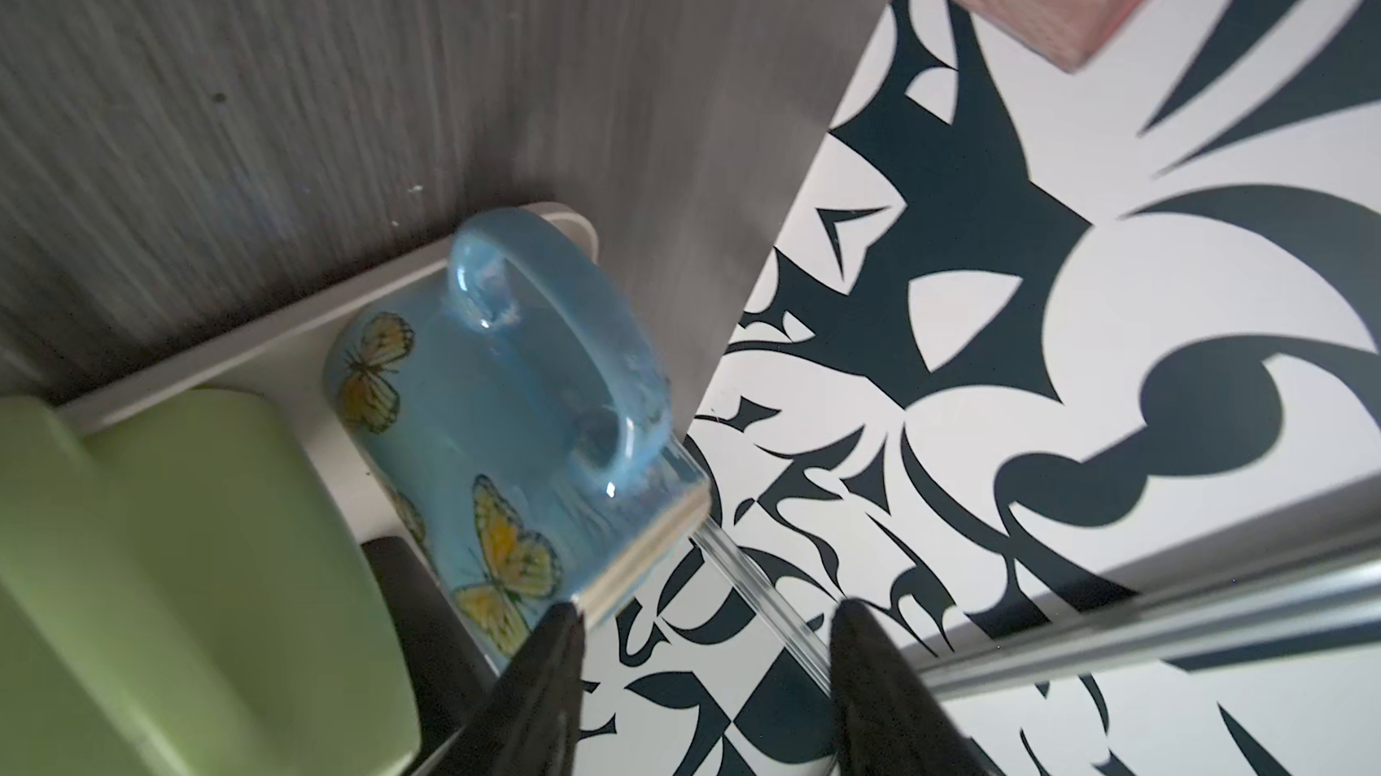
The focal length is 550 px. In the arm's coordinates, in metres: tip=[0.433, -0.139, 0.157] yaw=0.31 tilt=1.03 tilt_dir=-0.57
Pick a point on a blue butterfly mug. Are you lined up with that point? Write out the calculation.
Blue butterfly mug: pixel (495, 381)
Where the gripper would land if it went straight down: (268, 151)
Gap right in the image ≈ 0.000 m
Gap up in the image ≈ -0.056 m
Image right, in the arm's axes = (cos(yaw), sin(yaw)) = (cos(0.31), sin(0.31)) = (0.952, 0.305)
Image up, in the arm's axes = (-sin(yaw), cos(yaw)) = (-0.305, 0.952)
Move = gap right * image right + gap up * image up = 0.000 * (0.952, 0.305) + (-0.056) * (-0.305, 0.952) = (0.017, -0.053) m
Goal = tip + move = (0.433, -0.139) + (0.017, -0.053) = (0.450, -0.192) m
Distance to move = sqrt(0.017^2 + (-0.053)^2) = 0.056 m
Lined up (within 0.02 m)? 0.056 >= 0.02, so no
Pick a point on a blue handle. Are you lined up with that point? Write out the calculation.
Blue handle: pixel (511, 235)
Where the gripper would land if it went straight down: (268, 151)
Gap right in the image ≈ 0.030 m
Gap up in the image ≈ -0.027 m
Image right, in the arm's axes = (cos(yaw), sin(yaw)) = (cos(0.31), sin(0.31)) = (0.952, 0.305)
Image up, in the arm's axes = (-sin(yaw), cos(yaw)) = (-0.305, 0.952)
Move = gap right * image right + gap up * image up = 0.030 * (0.952, 0.305) + (-0.027) * (-0.305, 0.952) = (0.037, -0.017) m
Goal = tip + move = (0.433, -0.139) + (0.037, -0.017) = (0.470, -0.156) m
Distance to move = sqrt(0.037^2 + (-0.017)^2) = 0.041 m
Lined up (within 0.02 m)? 0.041 >= 0.02, so no
